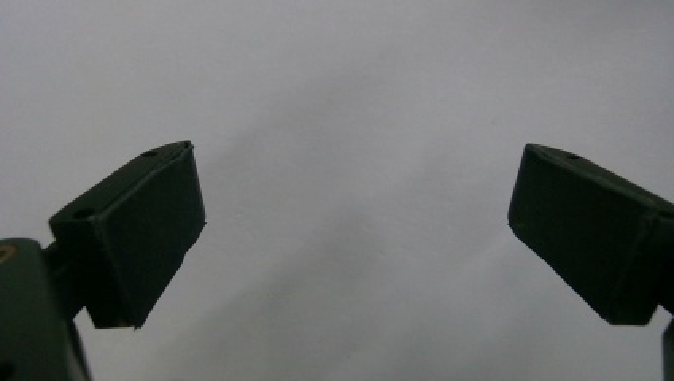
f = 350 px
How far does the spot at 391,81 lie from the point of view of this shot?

0.174 meters.

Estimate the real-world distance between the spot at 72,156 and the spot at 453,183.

0.187 meters.

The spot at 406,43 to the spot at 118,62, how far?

0.160 meters.

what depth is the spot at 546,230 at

0.082 meters.

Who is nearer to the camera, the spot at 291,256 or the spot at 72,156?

The spot at 291,256.

